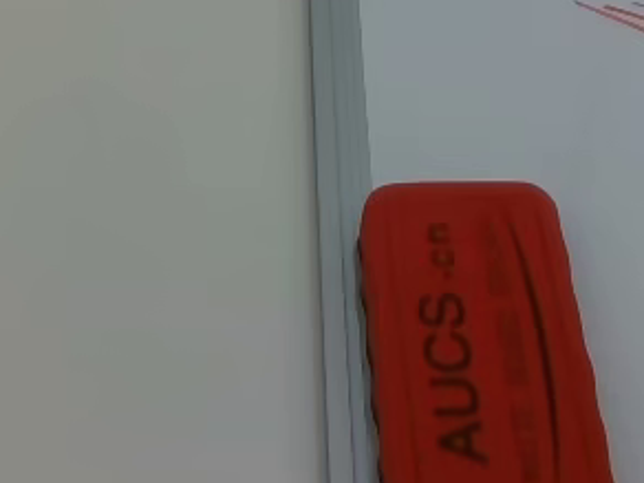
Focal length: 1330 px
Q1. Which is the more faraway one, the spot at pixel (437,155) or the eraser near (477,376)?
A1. The spot at pixel (437,155)

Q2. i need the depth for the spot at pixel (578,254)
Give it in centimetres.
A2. 38.8 cm

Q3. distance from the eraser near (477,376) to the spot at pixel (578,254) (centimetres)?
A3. 6.4 cm

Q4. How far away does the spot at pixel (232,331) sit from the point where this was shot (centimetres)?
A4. 36.7 cm

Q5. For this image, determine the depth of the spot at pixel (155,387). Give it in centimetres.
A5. 35.5 cm

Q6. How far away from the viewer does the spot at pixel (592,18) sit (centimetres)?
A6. 44.0 cm

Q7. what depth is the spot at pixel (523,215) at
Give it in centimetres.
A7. 37.1 cm

